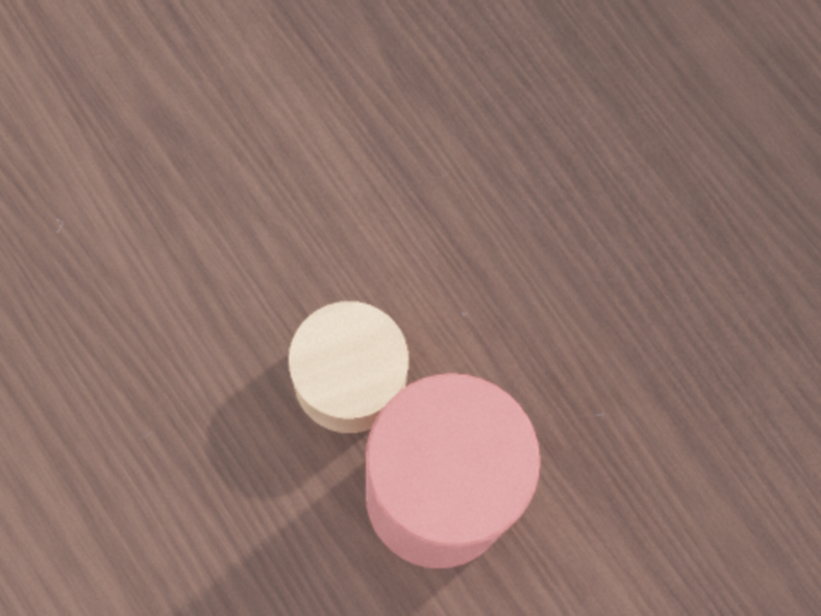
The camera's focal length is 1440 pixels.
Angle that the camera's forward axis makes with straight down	14 deg
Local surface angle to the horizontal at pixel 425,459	0 deg
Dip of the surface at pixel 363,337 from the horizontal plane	0 deg
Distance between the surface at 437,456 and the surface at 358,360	0.060m
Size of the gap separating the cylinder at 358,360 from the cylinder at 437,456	0.006m
